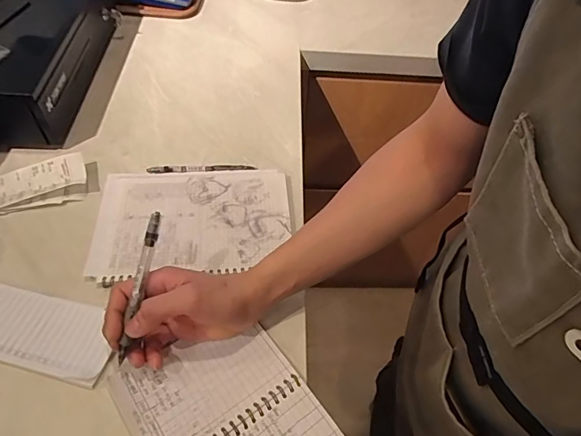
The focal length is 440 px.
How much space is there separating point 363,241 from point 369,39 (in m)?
0.528

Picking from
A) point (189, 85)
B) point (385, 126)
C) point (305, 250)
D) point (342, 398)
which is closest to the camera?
point (305, 250)

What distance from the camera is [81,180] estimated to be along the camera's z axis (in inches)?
21.73

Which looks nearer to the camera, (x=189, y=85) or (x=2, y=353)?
(x=2, y=353)

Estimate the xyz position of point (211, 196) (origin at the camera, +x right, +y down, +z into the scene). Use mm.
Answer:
(-97, -27, 555)

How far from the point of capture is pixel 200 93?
0.689m

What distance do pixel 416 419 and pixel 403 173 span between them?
313mm

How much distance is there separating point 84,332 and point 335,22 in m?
0.691

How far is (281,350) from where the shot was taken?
1.457 ft

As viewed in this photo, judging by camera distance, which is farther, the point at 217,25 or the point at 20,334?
the point at 217,25

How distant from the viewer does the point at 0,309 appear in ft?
1.505

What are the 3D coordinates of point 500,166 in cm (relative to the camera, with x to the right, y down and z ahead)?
(14.8, -3.6, 29.7)

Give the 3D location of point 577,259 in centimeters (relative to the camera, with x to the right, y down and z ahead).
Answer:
(14.8, 2.2, 21.5)

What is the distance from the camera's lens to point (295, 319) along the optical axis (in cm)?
46.5

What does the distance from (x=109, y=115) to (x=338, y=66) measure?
1.324ft

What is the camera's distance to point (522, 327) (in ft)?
0.950

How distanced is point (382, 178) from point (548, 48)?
206 mm

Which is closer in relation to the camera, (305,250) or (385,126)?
(305,250)

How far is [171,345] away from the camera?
0.440 m

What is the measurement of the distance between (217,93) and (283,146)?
15.5 centimetres

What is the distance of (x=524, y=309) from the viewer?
0.281 m

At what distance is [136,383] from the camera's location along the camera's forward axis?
414 millimetres

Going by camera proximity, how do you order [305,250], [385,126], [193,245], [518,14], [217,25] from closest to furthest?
[518,14] → [305,250] → [193,245] → [217,25] → [385,126]
